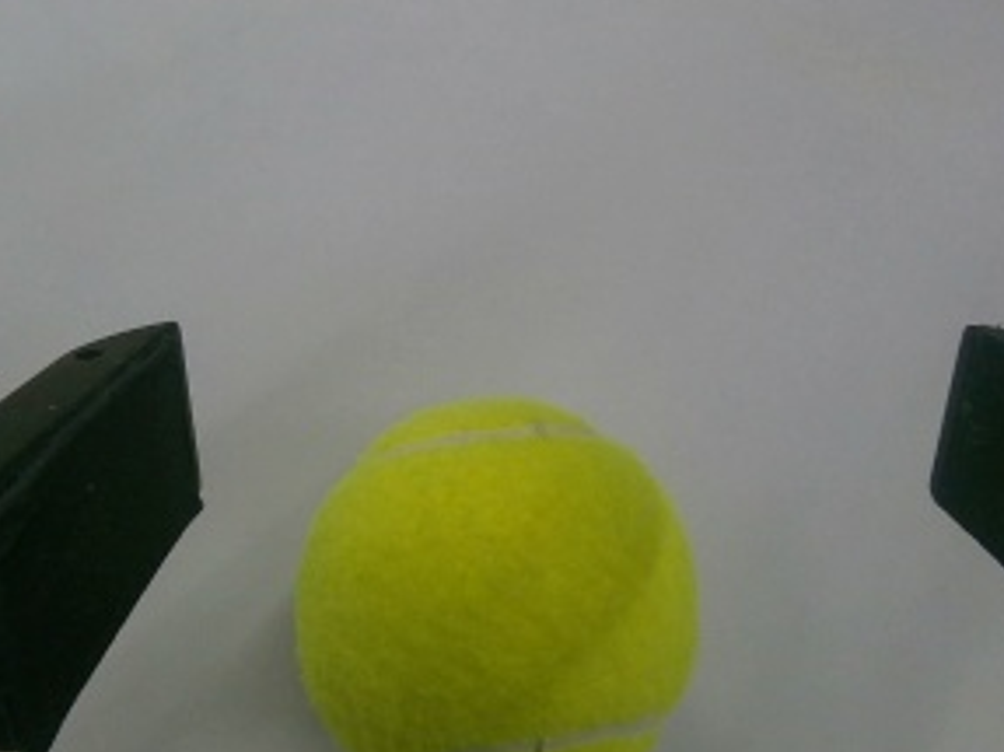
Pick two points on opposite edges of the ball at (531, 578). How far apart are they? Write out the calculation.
Physical span: about 6.0 cm
Edges: (299, 578), (694, 578)
Span in pixels = 694 - 299 = 395 px
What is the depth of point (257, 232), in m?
0.184
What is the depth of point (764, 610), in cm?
17.7
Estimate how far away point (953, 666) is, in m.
0.184
